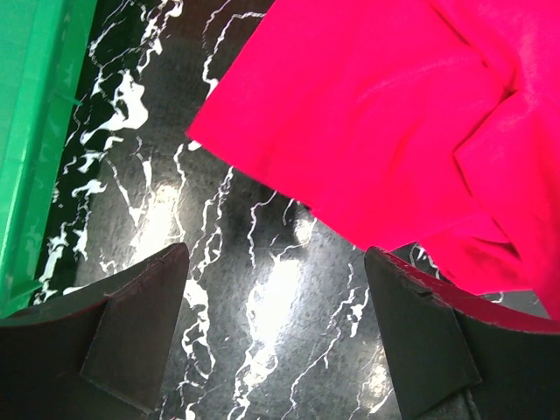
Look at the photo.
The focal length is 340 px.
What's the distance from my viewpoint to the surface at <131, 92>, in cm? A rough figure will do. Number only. 24
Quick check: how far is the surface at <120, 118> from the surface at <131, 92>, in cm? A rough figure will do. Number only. 2
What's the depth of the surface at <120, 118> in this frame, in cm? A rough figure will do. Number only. 24
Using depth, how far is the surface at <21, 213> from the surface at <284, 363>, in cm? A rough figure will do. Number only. 20
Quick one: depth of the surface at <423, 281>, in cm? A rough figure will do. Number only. 10
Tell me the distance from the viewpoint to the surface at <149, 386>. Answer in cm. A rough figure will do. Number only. 11
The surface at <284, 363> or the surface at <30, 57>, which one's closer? surface at <30, 57>
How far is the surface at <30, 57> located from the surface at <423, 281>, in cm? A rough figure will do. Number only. 21
